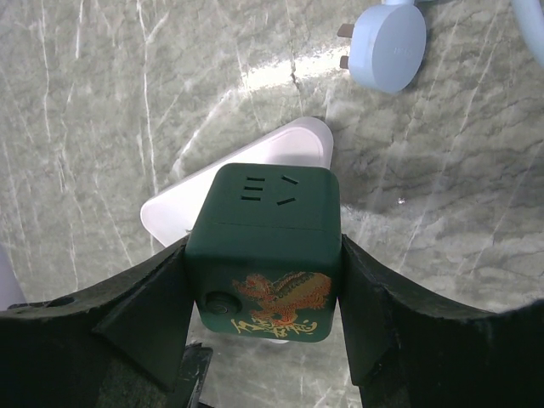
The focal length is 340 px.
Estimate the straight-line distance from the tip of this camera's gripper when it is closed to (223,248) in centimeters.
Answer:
3.6

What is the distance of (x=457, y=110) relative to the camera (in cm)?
16.3

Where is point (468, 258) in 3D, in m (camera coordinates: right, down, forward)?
(0.106, 0.032, 0.184)

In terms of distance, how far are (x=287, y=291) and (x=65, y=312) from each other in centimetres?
7.2

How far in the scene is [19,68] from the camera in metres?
0.319

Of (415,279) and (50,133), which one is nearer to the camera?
(415,279)

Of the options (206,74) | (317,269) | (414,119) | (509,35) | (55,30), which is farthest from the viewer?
(55,30)

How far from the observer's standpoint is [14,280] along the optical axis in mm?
534

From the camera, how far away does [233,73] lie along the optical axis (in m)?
0.214

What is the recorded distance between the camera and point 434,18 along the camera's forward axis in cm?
15.5

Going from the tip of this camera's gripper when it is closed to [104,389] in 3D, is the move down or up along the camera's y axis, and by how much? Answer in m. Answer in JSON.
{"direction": "down", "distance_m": 0.023}

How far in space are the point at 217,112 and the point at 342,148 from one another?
9.2 centimetres

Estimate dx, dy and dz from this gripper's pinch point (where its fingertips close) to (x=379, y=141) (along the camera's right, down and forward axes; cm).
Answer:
(6.2, -5.2, 3.7)

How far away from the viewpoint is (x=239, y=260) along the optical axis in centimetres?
11.4

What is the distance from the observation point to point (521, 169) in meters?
0.159

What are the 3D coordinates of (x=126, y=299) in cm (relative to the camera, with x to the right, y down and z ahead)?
(-3.7, 2.4, 8.2)

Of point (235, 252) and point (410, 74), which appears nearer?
point (235, 252)

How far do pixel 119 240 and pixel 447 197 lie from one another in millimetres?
299

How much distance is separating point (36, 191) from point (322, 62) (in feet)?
1.205

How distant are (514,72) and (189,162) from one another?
0.208 metres

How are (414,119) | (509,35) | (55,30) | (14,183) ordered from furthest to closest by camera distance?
1. (14,183)
2. (55,30)
3. (414,119)
4. (509,35)

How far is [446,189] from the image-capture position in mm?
178

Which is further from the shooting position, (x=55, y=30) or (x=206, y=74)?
(x=55, y=30)

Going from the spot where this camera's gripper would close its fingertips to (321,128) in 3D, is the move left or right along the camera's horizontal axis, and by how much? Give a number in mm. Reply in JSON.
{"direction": "right", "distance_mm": 29}

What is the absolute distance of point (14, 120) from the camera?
35.4 cm

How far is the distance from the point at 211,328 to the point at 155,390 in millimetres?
40

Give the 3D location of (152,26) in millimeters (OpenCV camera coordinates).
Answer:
(-88, -123, 232)
